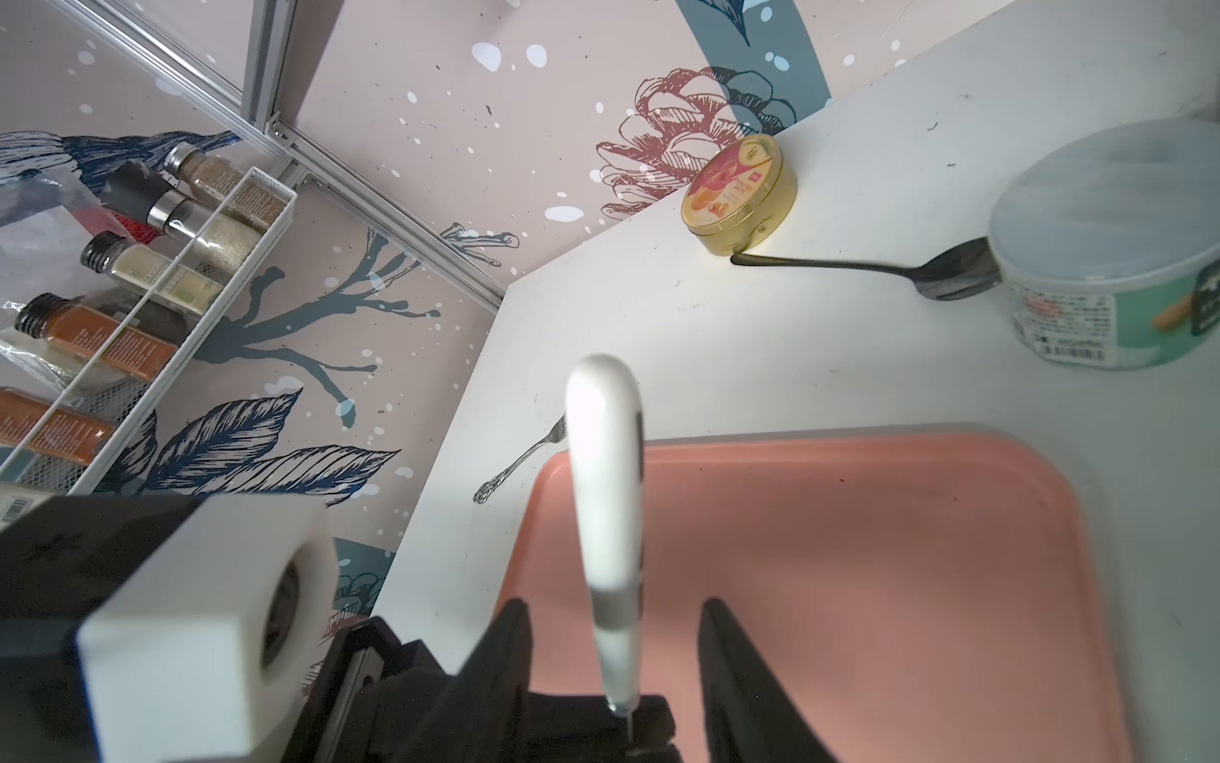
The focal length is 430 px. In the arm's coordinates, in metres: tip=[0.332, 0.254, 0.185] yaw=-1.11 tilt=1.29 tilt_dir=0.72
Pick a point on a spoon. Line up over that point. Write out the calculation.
Spoon: at (959, 274)
Where the gripper would land: (615, 622)
Error right in the image: about 0.121 m
Error up in the image: about 0.181 m
Image right, in the arm's axes = (cos(yaw), sin(yaw)) = (cos(-1.11), sin(-1.11)) = (0.445, -0.896)
Image up, in the arm's axes = (-sin(yaw), cos(yaw)) = (0.896, 0.445)
Move = error right * image right + error up * image up = 0.121 * (0.445, -0.896) + 0.181 * (0.896, 0.445) = (0.216, -0.028) m
Target = tip + move = (0.332, 0.254) + (0.216, -0.028) = (0.548, 0.226) m
Distance to move = sqrt(0.216^2 + (-0.028)^2) = 0.218 m
Lined up before moving (within 0.02 m)? 0.218 >= 0.02, so no
